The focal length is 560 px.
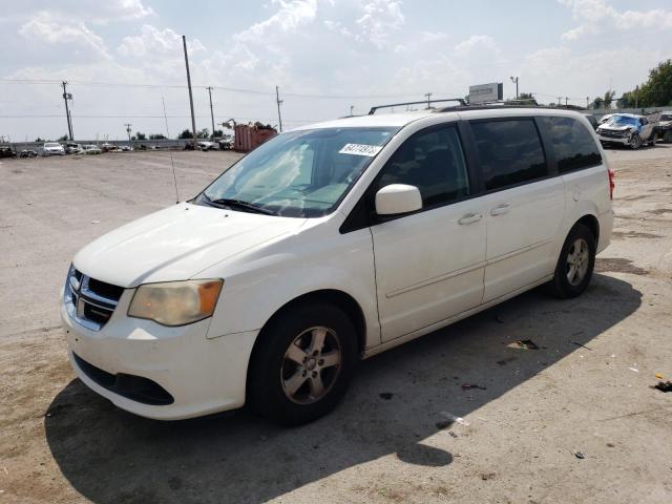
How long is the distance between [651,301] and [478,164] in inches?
99.2

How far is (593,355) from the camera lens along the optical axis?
14.1 ft

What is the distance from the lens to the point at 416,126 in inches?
157

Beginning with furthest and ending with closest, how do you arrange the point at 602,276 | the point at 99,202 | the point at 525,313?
the point at 99,202 > the point at 602,276 > the point at 525,313

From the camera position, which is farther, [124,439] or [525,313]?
[525,313]

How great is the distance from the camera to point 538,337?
184 inches

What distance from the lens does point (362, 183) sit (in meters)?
3.61

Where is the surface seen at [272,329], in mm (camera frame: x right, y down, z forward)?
(-355, 431, 3143)

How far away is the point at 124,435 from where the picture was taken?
11.2 feet

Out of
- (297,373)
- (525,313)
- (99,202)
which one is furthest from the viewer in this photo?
(99,202)

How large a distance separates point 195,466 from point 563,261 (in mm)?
3802

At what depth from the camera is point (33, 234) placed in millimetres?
9641

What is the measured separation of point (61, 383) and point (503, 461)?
3102 mm

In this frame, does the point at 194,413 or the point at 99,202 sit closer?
the point at 194,413

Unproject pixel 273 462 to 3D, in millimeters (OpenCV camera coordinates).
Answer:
(-340, 1144, 3061)

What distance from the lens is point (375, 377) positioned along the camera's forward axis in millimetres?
4055

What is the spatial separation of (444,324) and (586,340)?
4.14ft

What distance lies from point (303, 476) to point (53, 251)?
22.4ft

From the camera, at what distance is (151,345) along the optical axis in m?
2.90

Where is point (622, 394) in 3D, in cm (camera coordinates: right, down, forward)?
(187, 93, 368)

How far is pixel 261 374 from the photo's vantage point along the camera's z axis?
3.11 meters

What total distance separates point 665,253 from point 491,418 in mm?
5046

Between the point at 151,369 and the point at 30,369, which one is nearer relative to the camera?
the point at 151,369
